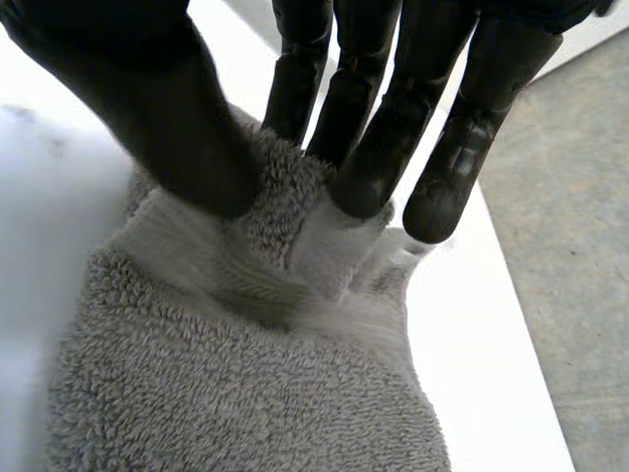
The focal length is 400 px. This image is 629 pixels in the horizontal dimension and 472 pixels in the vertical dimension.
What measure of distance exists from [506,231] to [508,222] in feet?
0.06

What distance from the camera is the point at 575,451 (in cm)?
53.9

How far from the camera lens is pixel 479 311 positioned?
48.3 centimetres

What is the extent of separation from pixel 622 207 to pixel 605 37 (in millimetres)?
328

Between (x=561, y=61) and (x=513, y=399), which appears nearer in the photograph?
(x=513, y=399)

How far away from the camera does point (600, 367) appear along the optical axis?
0.55m

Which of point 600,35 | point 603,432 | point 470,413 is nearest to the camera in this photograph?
point 470,413

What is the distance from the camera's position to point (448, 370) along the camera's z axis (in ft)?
1.16

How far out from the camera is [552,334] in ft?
2.00

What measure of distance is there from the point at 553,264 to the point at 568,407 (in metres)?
0.21

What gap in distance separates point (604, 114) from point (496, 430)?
58.6 centimetres

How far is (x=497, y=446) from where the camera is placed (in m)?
0.37

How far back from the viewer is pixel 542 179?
0.71 metres

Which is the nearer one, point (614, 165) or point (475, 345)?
point (475, 345)

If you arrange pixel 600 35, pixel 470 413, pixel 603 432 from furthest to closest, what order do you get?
pixel 600 35, pixel 603 432, pixel 470 413

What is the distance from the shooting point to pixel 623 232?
594mm

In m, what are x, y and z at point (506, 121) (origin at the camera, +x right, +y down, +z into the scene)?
(0.388, -0.232, 0.800)

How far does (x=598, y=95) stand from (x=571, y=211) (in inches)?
8.87

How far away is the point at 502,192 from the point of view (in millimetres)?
748

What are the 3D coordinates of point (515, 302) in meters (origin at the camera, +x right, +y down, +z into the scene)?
(0.322, 0.106, 0.636)

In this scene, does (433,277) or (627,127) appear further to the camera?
(627,127)

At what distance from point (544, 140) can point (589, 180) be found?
11.8 cm

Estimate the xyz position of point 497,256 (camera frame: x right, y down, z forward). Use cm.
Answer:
(30.9, 3.4, 67.0)
